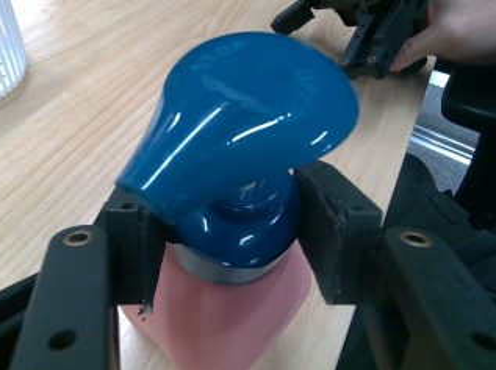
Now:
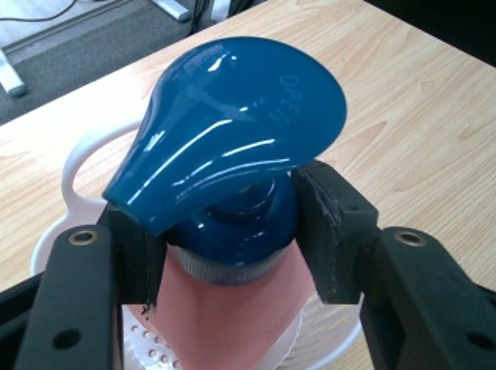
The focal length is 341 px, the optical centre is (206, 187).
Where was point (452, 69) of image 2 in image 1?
out of view
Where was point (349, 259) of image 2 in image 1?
on the gripper
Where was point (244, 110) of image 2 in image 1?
moved
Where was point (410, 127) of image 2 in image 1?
out of view
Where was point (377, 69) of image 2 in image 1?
out of view
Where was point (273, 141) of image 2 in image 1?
moved
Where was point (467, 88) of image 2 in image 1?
out of view
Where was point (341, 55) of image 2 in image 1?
out of view
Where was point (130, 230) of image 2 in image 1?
on the gripper
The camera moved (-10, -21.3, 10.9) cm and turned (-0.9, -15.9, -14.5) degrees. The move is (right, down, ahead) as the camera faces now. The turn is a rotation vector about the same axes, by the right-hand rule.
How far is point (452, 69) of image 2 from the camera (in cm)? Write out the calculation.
Match in image 1: out of view, so can't triangulate
Estimated depth ≈ 34.6 cm
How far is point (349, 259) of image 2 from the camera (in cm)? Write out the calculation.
Match in image 1: it moves with the camera, so can't triangulate
Estimated depth ≈ 8.0 cm
